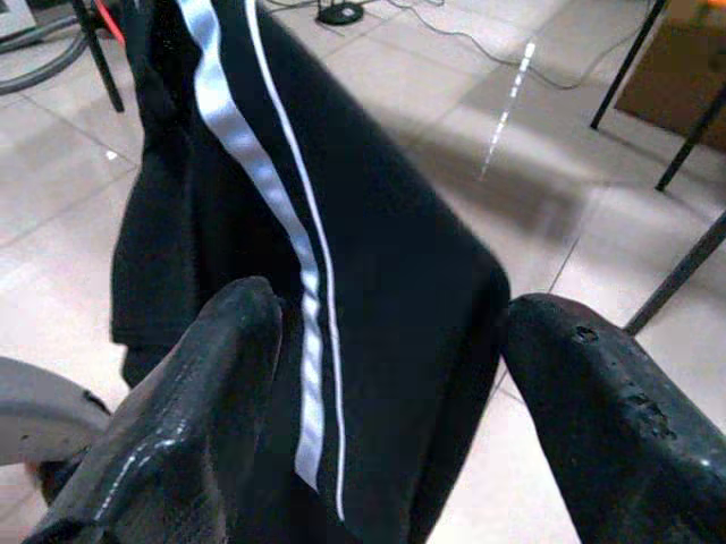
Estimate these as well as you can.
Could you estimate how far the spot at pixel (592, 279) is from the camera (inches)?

41.2

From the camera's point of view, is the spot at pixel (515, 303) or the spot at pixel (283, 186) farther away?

spot at pixel (283, 186)

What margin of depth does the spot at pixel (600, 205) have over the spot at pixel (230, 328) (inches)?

44.0

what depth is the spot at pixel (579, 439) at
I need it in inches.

2.8

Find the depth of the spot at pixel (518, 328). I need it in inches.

3.6

